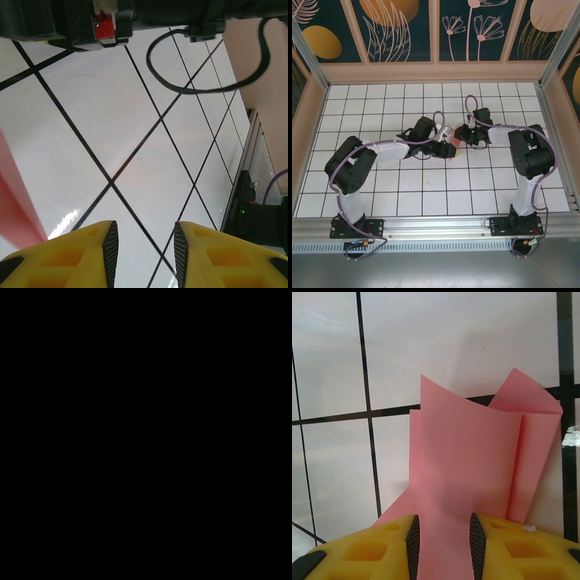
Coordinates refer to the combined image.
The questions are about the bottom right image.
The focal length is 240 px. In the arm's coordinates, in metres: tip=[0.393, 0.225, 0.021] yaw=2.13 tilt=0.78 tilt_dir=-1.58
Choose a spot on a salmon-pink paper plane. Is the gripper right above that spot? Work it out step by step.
Salmon-pink paper plane: pixel (471, 454)
Spot straight below the gripper: (455, 520)
Gap right in the image ≈ 0.009 m
Gap up in the image ≈ 0.028 m
Image right, in the arm's axes = (cos(yaw), sin(yaw)) = (cos(2.13), sin(2.13)) = (-0.531, 0.848)
Image up, in the arm's axes = (-sin(yaw), cos(yaw)) = (-0.848, -0.531)
Move = gap right × image right + gap up × image up = 0.009 × (-0.531, 0.848) + 0.028 × (-0.848, -0.531) = (-0.029, -0.007) m
Goal = tip + move = (0.393, 0.225) + (-0.029, -0.007) = (0.364, 0.218) m
Length of the move = √((-0.029)² + (-0.007)²) = 0.030 m
Lined up (within 0.02 m)? 0.030 ≥ 0.02, so no
